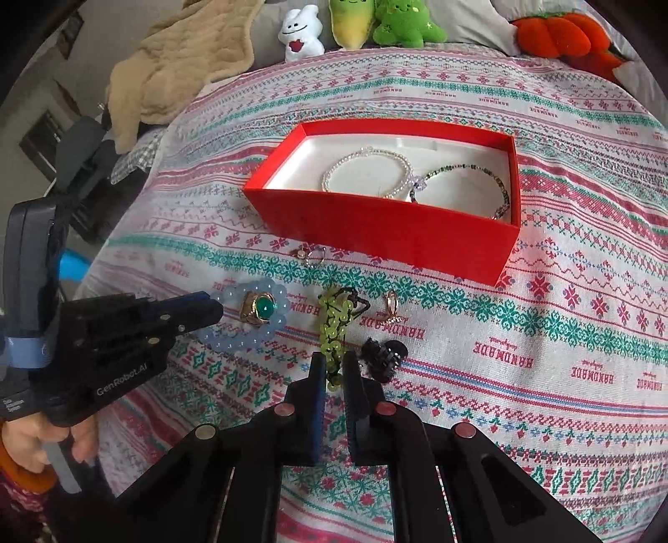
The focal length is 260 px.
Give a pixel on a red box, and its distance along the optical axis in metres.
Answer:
(388, 234), 0.146 metres

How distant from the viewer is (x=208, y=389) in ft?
0.538

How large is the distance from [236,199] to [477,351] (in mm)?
257

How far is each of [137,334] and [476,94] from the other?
418mm

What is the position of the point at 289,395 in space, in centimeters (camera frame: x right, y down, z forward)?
(-1.7, 3.8, 8.9)

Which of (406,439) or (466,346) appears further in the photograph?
(466,346)

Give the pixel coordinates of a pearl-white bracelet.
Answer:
(367, 167)

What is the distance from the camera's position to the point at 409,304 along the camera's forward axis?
0.499 ft

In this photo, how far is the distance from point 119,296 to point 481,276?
25.8 centimetres

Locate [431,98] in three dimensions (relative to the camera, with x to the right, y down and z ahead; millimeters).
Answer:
(121, -246, 239)

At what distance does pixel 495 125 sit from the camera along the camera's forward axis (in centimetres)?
19.9

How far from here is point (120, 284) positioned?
0.872 ft

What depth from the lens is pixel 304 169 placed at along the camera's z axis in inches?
7.48

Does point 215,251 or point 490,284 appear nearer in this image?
point 490,284

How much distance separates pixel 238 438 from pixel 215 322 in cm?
12.7

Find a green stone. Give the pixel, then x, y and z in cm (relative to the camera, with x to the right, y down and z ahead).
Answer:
(258, 308), at (-5.3, 1.0, 17.3)

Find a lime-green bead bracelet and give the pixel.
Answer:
(332,329)

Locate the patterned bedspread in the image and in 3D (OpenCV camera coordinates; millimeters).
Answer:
(522, 333), at (112, 24, 124)

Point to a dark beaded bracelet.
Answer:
(472, 184)

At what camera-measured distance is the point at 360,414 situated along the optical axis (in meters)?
0.078

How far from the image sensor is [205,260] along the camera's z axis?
222mm

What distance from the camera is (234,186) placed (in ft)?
0.864

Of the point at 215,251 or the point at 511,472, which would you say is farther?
the point at 215,251
